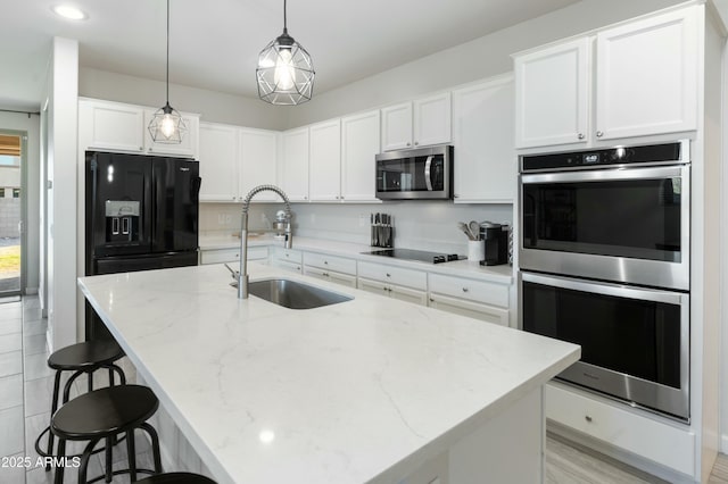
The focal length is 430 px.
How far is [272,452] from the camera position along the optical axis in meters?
0.73

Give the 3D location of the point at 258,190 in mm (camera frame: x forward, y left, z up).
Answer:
(1995, 493, 242)

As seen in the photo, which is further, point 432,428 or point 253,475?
point 432,428

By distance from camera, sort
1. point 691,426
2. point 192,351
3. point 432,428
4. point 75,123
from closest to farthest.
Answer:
point 432,428 → point 192,351 → point 691,426 → point 75,123

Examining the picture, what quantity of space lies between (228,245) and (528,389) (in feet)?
12.4

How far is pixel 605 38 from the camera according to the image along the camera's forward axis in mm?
2105

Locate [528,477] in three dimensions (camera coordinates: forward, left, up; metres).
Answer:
(1.27, -0.49, -0.70)

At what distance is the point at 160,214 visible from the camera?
3.82 meters

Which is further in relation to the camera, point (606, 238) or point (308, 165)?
point (308, 165)

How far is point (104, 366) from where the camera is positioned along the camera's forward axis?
197 cm

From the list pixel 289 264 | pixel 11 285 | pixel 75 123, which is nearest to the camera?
pixel 75 123

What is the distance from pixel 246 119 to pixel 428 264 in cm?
336

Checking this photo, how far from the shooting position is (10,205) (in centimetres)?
602

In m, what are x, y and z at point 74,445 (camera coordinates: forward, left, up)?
(2.36, 1.60, -1.13)

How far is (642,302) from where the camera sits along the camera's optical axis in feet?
6.63

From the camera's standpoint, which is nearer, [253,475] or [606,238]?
[253,475]

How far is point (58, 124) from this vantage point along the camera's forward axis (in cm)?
338

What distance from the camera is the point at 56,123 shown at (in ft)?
11.0

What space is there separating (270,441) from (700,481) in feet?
7.03

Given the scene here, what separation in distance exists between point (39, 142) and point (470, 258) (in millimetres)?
6105

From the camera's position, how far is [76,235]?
11.5 ft

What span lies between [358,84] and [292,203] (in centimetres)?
167

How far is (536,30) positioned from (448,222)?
1556 mm
